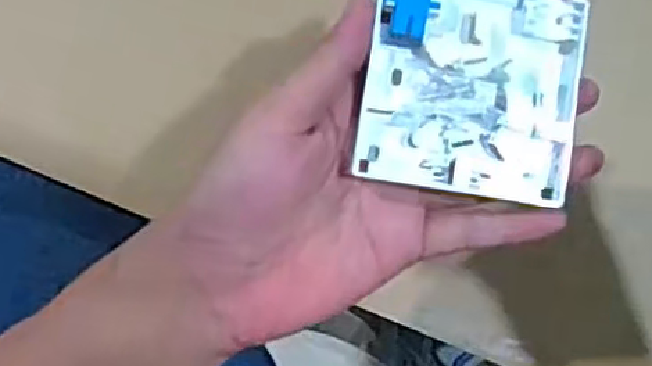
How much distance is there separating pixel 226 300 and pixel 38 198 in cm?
25.0

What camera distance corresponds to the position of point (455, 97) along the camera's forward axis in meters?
0.352

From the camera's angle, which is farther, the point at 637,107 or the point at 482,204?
the point at 637,107

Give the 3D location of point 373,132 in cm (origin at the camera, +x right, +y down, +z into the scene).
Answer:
(2.0, -2.1, 35.5)

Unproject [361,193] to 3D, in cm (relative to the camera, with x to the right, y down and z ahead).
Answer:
(1.5, 0.4, 36.5)

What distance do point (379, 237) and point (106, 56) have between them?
32.0 cm

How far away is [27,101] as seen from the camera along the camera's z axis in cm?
58.7

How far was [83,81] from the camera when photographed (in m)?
0.603

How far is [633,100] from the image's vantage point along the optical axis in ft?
1.961

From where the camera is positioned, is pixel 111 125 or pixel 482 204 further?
pixel 111 125

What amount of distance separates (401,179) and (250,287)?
0.073 meters

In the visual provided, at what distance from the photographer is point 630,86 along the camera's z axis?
599 mm

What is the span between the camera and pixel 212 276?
13.30 inches

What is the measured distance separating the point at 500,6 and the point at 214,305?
0.541ft

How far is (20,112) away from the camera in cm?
58.6

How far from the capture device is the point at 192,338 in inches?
13.54

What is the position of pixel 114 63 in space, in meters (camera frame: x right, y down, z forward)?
(-0.142, -0.082, 0.616)

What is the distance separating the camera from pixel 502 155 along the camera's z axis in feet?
1.159

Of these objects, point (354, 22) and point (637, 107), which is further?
point (637, 107)

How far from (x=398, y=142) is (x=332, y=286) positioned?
2.51 inches

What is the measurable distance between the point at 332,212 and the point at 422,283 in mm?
188
